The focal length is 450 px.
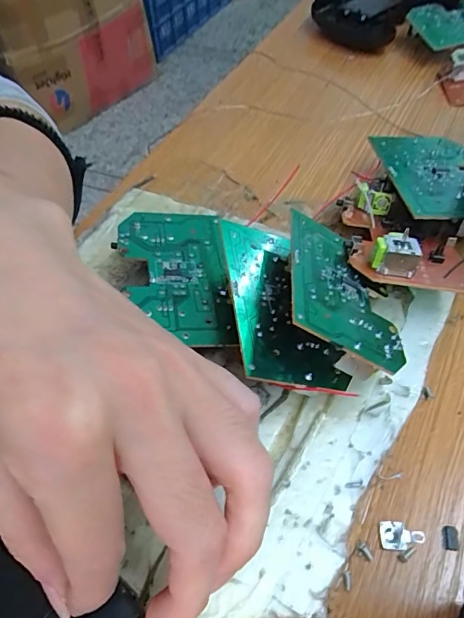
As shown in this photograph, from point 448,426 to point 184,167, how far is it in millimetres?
230

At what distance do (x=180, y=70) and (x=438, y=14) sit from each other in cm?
174.3

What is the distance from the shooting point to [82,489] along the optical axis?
98 mm

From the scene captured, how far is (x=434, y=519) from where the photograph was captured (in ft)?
0.524

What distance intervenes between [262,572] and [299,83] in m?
0.348

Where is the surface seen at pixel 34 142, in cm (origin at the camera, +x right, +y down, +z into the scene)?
(-10.0, -8.1, 24.6)

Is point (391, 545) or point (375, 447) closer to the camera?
point (391, 545)

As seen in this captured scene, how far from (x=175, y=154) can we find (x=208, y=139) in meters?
0.028

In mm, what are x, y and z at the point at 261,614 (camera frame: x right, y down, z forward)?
(10, 106, 141)

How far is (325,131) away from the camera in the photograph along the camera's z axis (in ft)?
1.090

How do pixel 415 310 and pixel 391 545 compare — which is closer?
pixel 391 545

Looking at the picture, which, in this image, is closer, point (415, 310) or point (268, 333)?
point (268, 333)

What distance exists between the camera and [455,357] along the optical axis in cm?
21.0

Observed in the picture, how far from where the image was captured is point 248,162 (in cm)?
31.8

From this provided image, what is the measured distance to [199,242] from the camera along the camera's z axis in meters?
0.246

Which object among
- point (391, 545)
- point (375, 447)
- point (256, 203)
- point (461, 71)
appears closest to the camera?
point (391, 545)

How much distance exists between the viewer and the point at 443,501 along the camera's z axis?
164mm

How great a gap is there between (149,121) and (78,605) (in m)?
1.859

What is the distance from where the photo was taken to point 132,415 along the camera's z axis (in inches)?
4.09

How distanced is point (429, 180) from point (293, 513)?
19.1 cm

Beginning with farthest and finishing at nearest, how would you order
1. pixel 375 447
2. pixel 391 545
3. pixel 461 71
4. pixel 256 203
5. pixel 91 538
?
pixel 461 71
pixel 256 203
pixel 375 447
pixel 391 545
pixel 91 538

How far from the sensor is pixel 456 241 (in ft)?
0.777

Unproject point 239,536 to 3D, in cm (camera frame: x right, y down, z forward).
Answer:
(0.2, 6.6, 12.2)
